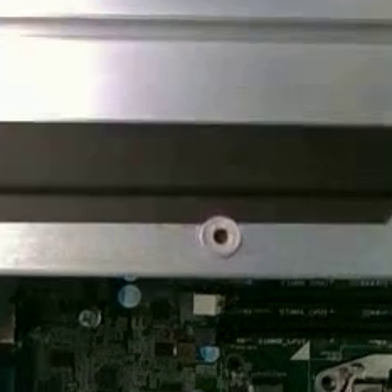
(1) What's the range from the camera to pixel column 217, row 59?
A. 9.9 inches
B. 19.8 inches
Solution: A
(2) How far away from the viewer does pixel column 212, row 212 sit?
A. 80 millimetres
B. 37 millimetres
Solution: A
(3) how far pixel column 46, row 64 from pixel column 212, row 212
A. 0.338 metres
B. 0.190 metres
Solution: B
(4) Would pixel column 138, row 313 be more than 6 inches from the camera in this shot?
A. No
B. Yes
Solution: B
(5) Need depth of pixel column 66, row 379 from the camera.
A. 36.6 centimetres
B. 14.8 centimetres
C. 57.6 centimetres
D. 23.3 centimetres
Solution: D
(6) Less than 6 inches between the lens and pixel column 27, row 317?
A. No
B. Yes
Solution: A
